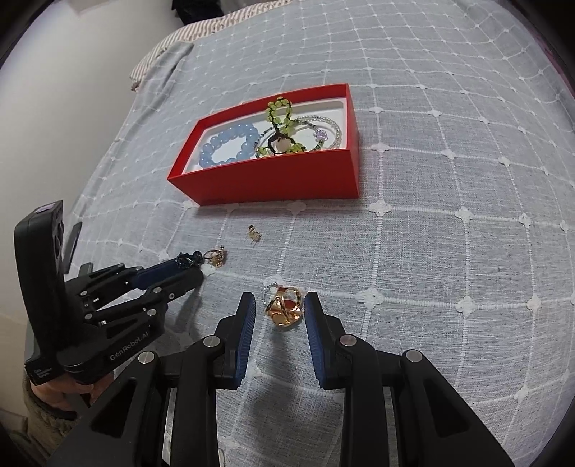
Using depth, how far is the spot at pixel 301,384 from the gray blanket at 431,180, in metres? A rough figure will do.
0.19 m
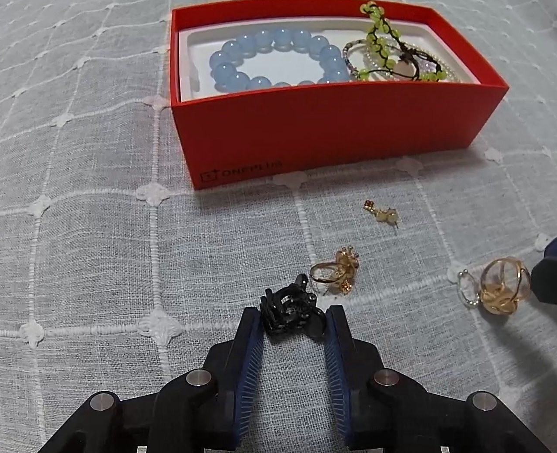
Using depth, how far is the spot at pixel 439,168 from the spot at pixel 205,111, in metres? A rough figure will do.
0.14 m
